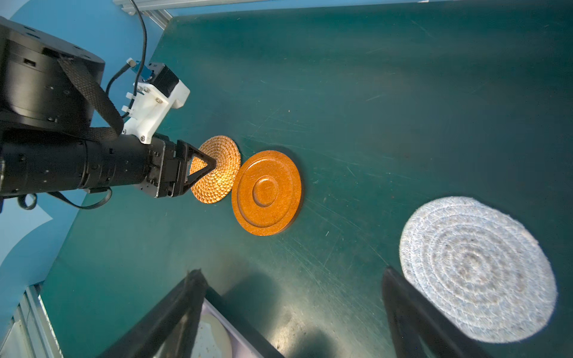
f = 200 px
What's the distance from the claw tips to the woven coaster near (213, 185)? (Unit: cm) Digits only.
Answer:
25.7
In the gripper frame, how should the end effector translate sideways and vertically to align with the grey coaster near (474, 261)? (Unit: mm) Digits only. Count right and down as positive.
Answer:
[170, 66]
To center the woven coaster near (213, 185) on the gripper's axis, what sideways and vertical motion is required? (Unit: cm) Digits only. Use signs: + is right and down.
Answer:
[-11.5, 8.4]
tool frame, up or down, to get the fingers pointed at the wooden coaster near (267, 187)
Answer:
down
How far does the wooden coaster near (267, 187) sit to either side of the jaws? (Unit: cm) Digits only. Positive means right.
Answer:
-2.5
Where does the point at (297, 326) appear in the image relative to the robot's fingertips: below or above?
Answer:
below
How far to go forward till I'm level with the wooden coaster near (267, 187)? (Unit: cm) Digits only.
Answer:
17.8
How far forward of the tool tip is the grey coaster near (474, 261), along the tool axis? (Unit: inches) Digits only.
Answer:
2.4
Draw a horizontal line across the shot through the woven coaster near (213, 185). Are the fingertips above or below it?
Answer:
below
